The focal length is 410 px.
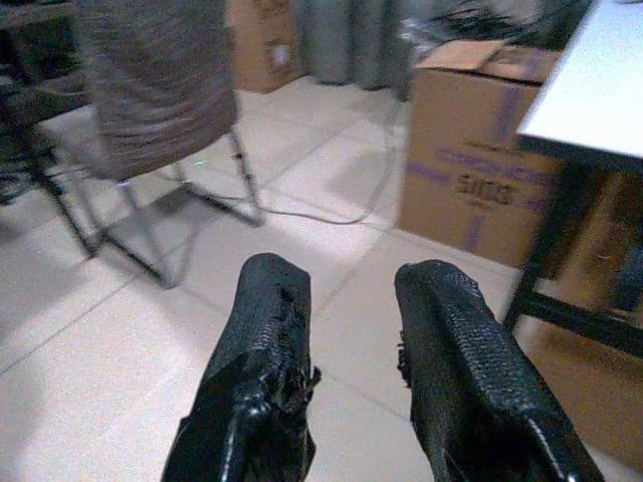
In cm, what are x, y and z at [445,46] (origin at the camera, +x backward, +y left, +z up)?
(-107.6, -32.6, 50.5)

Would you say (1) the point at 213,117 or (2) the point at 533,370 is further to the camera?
(1) the point at 213,117

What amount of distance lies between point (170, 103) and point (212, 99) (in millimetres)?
122

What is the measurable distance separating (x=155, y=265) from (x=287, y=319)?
1293 mm

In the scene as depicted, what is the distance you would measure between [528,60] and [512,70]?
0.249ft

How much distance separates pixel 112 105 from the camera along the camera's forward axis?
0.86 m

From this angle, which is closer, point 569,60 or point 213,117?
point 569,60

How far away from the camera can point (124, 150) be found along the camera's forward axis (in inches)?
36.27

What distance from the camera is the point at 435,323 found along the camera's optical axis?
0.07 m

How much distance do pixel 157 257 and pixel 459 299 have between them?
1.16 m

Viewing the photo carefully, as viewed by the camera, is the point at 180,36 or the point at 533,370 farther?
the point at 180,36

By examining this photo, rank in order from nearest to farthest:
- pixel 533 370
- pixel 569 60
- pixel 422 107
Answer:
pixel 533 370 → pixel 569 60 → pixel 422 107

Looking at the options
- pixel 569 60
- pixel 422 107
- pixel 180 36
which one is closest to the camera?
pixel 569 60

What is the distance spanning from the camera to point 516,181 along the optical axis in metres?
1.01

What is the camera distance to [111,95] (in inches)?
33.26

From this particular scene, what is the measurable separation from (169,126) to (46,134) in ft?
1.38

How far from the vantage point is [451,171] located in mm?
1099

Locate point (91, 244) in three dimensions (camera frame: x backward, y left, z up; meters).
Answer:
(-1.352, 0.765, -0.023)

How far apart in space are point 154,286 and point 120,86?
58.5cm

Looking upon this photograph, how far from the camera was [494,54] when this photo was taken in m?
1.04

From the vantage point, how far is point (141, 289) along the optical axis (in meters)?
1.19

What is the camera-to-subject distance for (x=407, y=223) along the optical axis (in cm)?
130.6

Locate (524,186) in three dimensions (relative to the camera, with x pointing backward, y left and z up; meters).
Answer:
(-1.007, -0.501, 0.127)
